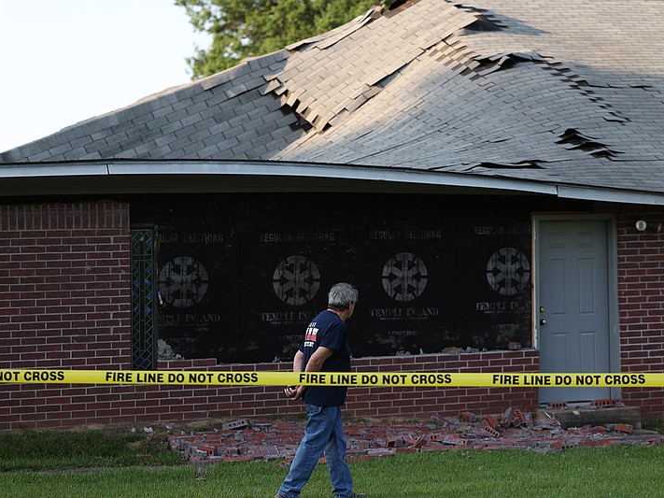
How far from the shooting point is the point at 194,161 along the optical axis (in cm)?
1997

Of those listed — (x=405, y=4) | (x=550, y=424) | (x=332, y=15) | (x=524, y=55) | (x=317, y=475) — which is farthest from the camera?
(x=332, y=15)

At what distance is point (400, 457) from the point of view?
63.7 ft

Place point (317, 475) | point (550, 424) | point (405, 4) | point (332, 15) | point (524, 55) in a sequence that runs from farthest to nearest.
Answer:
point (332, 15), point (405, 4), point (524, 55), point (550, 424), point (317, 475)

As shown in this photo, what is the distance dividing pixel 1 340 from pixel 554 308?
22.2 ft

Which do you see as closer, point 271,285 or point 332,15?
point 271,285

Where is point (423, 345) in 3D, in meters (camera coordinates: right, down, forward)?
(1.02, 1.08, 23.67)

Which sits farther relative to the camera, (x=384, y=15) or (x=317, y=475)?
(x=384, y=15)

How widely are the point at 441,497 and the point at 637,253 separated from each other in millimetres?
9028

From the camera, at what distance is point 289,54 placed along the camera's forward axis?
3822 centimetres

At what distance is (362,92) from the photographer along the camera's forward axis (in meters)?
32.6

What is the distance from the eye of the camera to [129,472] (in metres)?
18.6

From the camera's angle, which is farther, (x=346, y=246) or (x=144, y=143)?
(x=144, y=143)

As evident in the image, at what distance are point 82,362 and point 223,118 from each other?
1335 centimetres

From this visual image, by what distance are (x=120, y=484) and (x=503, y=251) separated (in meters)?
7.80

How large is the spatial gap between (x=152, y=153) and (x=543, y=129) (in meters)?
8.44

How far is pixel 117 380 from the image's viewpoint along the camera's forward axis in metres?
15.6

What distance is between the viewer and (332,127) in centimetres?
3142

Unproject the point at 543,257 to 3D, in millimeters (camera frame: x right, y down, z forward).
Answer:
(2449, 98, 24521)

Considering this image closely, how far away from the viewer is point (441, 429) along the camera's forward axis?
22.4 m

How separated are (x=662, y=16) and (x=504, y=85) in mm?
9164

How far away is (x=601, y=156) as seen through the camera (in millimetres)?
24909

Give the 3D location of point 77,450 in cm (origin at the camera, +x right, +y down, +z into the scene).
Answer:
(-248, 197, 2065)
